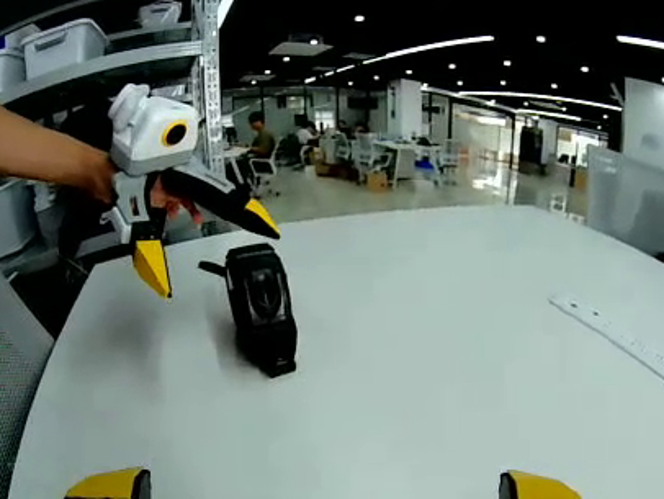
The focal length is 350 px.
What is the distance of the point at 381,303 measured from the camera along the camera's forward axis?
0.364m

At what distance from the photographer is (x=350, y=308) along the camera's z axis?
35.6 cm

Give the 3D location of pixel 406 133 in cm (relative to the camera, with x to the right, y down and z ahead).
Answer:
(126.4, -202.6, 565.1)

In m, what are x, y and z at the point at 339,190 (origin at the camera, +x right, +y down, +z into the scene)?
(0.099, -0.795, 4.618)

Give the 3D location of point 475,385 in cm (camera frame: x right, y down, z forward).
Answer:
(11.4, 10.4, 24.2)

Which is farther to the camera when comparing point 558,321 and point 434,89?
point 434,89

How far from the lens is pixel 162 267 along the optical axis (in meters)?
0.257

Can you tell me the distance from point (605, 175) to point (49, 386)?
129.2 cm

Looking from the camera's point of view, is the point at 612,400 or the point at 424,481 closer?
the point at 424,481

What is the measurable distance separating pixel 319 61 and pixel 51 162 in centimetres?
611.2

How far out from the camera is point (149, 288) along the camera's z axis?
413 mm

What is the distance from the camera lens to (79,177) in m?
0.274

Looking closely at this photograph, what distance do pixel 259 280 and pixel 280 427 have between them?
110 mm

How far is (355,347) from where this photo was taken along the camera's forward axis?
11.48 inches

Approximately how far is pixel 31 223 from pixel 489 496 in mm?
1431

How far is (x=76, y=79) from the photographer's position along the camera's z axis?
71.1cm

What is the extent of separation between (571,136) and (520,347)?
6.179 m

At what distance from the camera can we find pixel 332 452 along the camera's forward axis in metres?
0.187

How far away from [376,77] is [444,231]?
19.423 feet

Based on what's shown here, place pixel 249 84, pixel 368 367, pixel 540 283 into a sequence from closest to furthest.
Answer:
pixel 368 367, pixel 540 283, pixel 249 84

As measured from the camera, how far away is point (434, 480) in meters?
0.164

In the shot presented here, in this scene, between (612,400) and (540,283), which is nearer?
(612,400)

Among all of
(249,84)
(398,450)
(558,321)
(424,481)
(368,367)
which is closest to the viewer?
(424,481)
